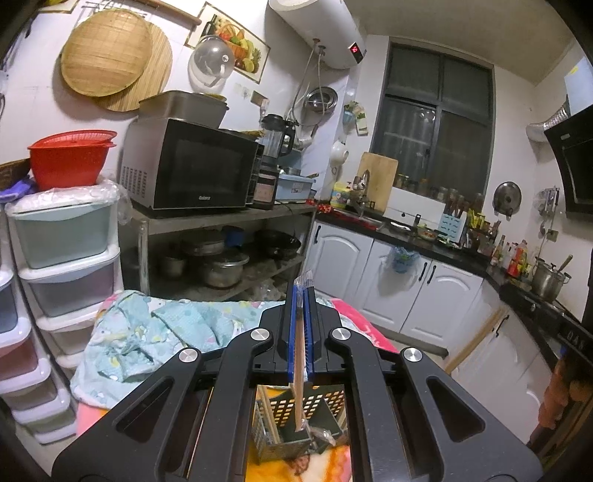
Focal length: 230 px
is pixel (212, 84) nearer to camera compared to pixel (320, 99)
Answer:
Yes.
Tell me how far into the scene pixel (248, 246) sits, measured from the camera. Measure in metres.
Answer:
1.50
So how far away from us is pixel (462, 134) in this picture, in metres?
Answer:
1.52
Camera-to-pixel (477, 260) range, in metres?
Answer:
1.30
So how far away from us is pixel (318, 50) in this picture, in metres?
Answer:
1.24
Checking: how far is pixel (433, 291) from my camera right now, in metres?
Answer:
1.27
